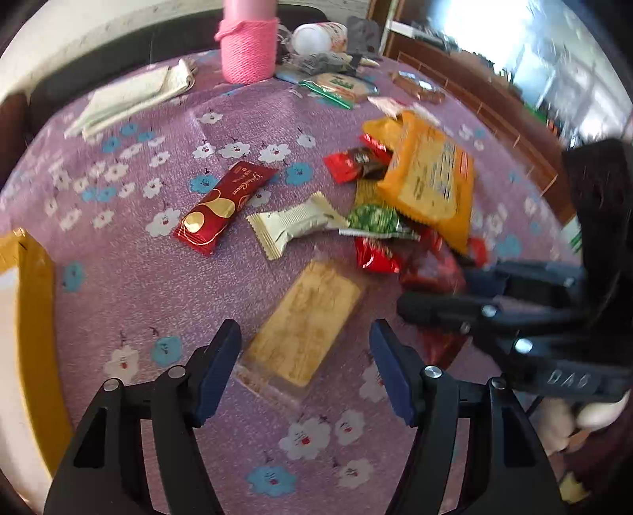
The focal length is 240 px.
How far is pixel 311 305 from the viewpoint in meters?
0.140

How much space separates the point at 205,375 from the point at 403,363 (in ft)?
0.243

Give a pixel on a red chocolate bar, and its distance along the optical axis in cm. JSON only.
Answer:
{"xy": [225, 206], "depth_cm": 15.5}

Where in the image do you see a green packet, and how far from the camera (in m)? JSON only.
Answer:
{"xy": [374, 220], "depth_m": 0.155}

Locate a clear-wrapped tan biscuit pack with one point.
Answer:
[304, 329]

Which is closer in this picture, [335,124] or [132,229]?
[132,229]

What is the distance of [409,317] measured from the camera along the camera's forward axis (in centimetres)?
11.6

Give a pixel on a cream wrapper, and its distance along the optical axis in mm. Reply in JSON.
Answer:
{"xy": [292, 226], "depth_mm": 147}

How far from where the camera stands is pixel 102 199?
0.156 m

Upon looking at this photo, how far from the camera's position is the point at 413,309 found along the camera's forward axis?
0.113 meters

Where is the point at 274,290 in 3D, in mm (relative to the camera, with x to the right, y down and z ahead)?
(-18, 18, 142)

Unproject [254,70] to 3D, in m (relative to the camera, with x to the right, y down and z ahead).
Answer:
(-0.071, -0.265, 0.260)

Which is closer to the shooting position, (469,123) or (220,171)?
(220,171)

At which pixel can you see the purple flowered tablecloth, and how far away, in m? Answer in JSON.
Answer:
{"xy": [158, 277], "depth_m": 0.134}

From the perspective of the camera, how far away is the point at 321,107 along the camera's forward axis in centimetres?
25.2

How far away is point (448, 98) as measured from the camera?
35.4cm

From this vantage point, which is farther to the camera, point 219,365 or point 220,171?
point 220,171

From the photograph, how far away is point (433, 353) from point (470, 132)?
38.0 centimetres

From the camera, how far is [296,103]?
0.240 meters

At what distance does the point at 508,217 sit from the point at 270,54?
1.245 feet

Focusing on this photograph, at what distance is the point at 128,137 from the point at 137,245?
153 millimetres

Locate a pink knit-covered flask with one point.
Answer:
[247,43]

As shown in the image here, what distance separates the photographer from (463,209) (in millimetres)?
148
